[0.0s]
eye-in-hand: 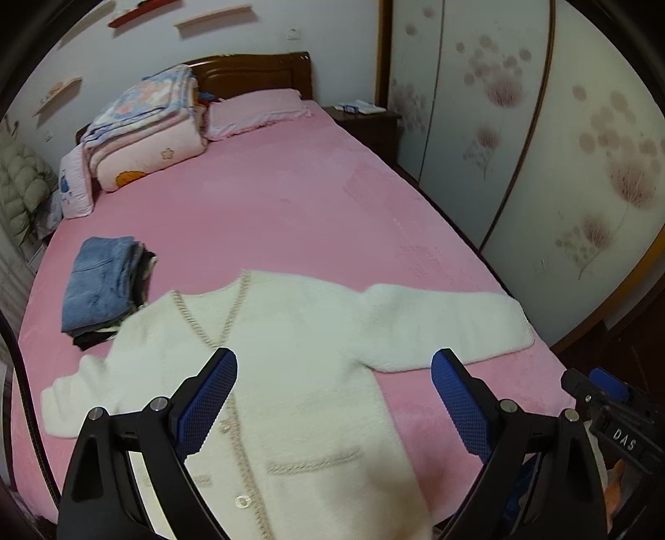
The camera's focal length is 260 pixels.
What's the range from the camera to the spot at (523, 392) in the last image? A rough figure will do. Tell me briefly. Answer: Its depth is about 35 cm.
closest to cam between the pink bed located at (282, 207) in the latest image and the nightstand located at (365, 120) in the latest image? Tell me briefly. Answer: The pink bed.
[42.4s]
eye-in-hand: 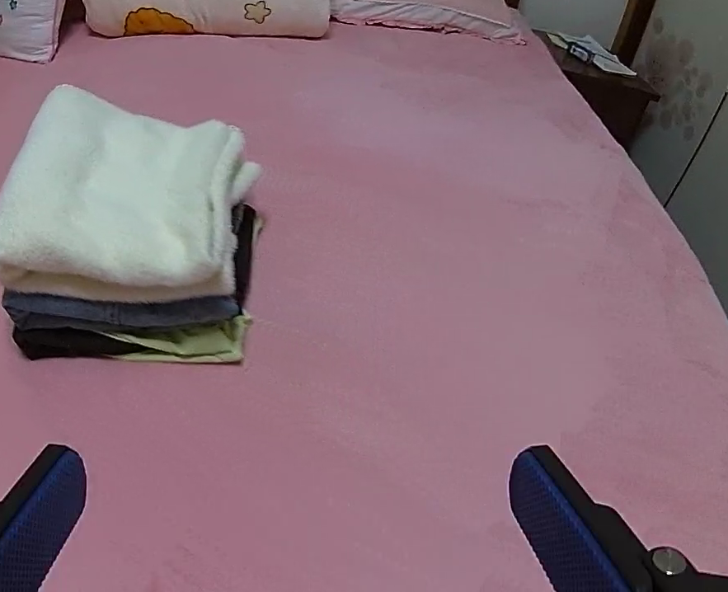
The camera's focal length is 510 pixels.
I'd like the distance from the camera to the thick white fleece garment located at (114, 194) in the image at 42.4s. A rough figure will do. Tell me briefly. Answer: 48 cm, roughly.
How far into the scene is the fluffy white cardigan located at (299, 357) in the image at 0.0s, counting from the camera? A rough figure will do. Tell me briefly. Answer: I'd say 43 cm.
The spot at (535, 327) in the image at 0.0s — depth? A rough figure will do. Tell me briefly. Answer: It's about 98 cm away.
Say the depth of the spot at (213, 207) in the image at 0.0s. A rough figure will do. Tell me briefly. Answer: The camera is 74 cm from the spot at (213, 207) in the image at 0.0s.
